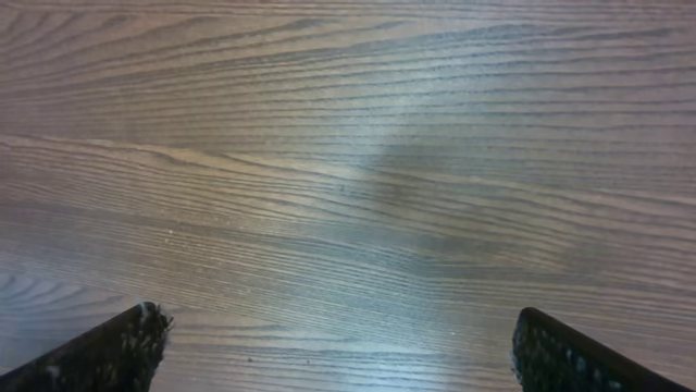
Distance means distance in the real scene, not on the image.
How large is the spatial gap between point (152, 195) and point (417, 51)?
285 mm

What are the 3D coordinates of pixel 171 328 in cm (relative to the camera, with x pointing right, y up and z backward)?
(-18.6, -14.3, -37.4)

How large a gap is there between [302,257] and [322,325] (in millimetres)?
69

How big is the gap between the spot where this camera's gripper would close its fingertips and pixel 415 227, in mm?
221

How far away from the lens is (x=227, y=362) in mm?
367

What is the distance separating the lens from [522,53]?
0.887 ft

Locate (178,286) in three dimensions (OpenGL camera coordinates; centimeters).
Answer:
(-17.2, -9.6, -36.3)

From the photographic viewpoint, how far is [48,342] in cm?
41.0

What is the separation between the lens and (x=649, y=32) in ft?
0.829

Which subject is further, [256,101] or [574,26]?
[256,101]

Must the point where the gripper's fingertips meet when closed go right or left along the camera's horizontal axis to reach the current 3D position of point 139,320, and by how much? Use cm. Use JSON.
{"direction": "left", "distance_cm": 4.7}

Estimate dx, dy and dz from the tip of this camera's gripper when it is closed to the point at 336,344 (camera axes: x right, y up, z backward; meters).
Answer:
(-0.008, -0.110, -0.244)

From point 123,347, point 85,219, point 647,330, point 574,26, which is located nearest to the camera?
point 123,347

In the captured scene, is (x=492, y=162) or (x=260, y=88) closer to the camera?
(x=492, y=162)

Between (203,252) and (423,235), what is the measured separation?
0.215 m

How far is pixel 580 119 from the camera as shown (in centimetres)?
27.0

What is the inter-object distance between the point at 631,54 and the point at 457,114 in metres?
0.129

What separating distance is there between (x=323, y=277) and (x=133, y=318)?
257mm

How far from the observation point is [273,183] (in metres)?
0.326

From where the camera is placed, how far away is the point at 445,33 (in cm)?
27.9

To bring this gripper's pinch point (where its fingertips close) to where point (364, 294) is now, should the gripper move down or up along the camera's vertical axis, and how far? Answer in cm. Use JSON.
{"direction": "down", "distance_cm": 5.8}

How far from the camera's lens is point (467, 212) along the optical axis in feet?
0.974

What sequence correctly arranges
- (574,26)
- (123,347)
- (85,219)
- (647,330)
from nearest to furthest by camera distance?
(123,347) < (574,26) < (647,330) < (85,219)

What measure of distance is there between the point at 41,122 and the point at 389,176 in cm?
36.4

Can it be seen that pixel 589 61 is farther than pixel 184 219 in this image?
No

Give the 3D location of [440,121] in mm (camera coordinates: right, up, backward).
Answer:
(79, 59, -290)

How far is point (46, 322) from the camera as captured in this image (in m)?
0.406
